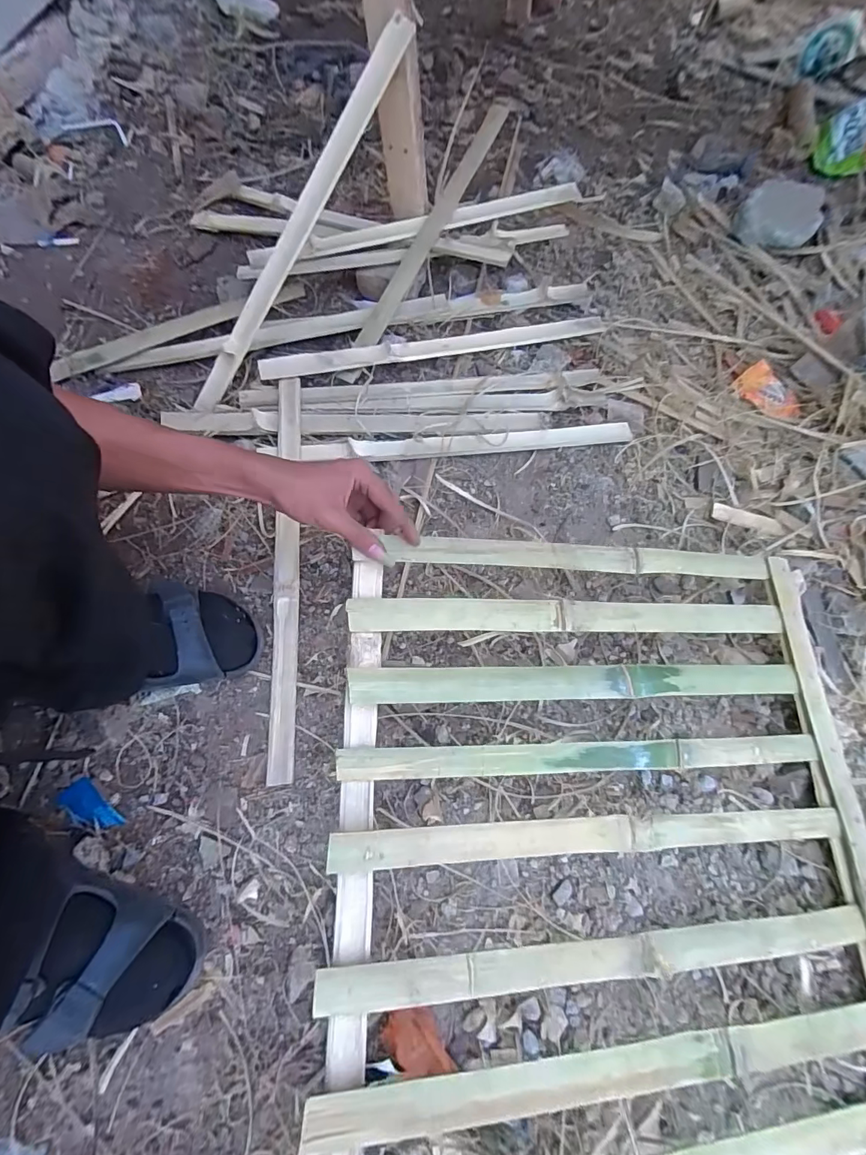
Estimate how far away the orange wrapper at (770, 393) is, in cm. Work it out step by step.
Edges: (746, 368), (791, 421)
True span ≈ 10.0 cm
Apparent span = √((791 - 746)² + (421 - 368)²) = 70 px
Focal length ≈ 450 px
Depth = focal length × true span / apparent span = 450 × 10.0 / 70 = 64.3 cm
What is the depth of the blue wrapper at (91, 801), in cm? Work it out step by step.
Edges: (71, 782), (111, 828)
True span ≈ 5.9 cm
Apparent span = √((111 - 71)² + (828 - 782)²) = 61 px
Depth = focal length × true span / apparent span = 450 × 5.9 / 61 = 43.5 cm
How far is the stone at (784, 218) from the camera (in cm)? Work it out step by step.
Edges: (734, 218), (823, 218)
True span ≈ 15.2 cm
Apparent span = 823 - 734 = 89 px
Depth = focal length × true span / apparent span = 450 × 15.2 / 89 = 76.9 cm
